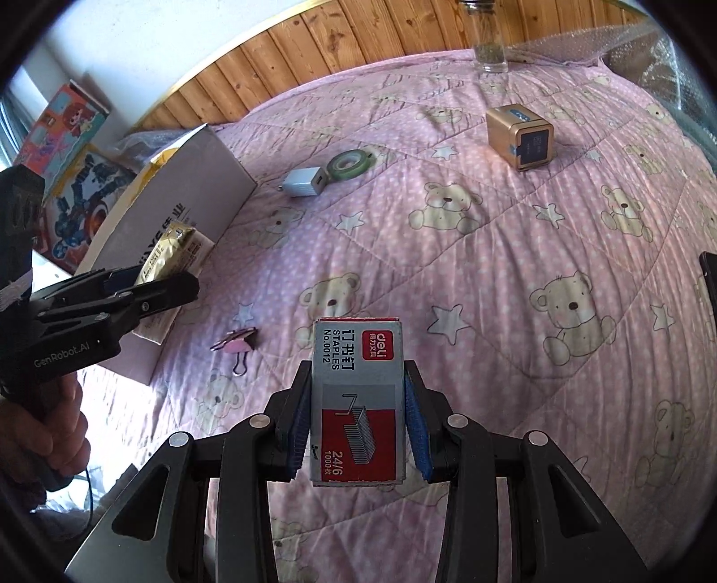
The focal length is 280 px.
Seen from the camera, the pink binder clip near (238, 345) lies at a depth of 21.4 cm.
Measured point to point, pixel (575, 317) and the pink binder clip near (238, 345) are 25.3 cm apart.
The depth of pixel (464, 363) is 15.2 cm.
From the lens, pixel (300, 295) is about 22.4 cm away.
From the viewpoint of this photo, pixel (422, 517) is 11.6 cm away.
The camera sees pixel (502, 500) at a depth of 10.3 cm.
The depth of pixel (484, 155) minus the depth of pixel (460, 519) comes out to 18.5 cm.
